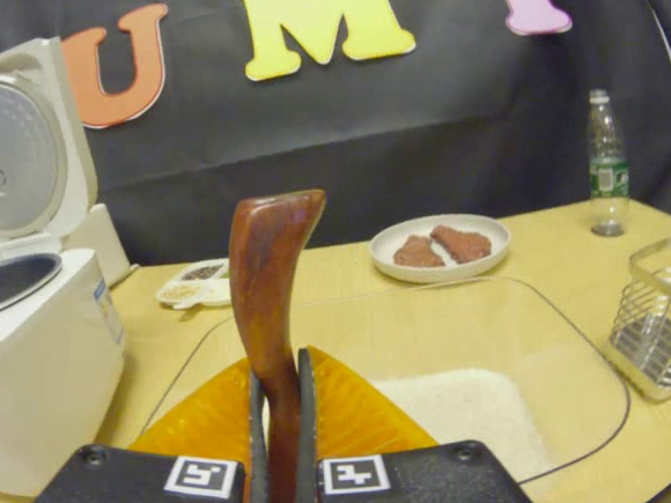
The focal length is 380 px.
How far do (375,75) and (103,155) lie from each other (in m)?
0.62

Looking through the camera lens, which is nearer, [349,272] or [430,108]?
[349,272]

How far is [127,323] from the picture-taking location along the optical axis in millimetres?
466

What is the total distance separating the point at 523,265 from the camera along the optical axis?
0.45m

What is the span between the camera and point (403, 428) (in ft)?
0.30

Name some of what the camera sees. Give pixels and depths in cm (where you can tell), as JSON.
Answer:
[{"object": "water bottle", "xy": [606, 163]}, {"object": "wooden spoon", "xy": [270, 285], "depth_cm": 11.2}]

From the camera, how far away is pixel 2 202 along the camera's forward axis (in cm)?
27.4

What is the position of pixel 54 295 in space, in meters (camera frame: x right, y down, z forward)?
(-0.186, 0.041, 0.198)

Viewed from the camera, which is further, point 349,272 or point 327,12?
point 327,12

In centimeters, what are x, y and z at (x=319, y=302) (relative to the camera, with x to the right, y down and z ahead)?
(-1.8, 7.4, 47.2)

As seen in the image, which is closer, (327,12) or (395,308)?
(395,308)

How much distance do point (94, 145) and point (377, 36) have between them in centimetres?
67.9

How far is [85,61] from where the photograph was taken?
606 millimetres

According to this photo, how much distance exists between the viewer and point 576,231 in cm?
50.9

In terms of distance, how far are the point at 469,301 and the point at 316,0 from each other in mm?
707

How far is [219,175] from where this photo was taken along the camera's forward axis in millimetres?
719

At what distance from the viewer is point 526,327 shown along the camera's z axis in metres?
0.33

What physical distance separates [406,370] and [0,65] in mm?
510
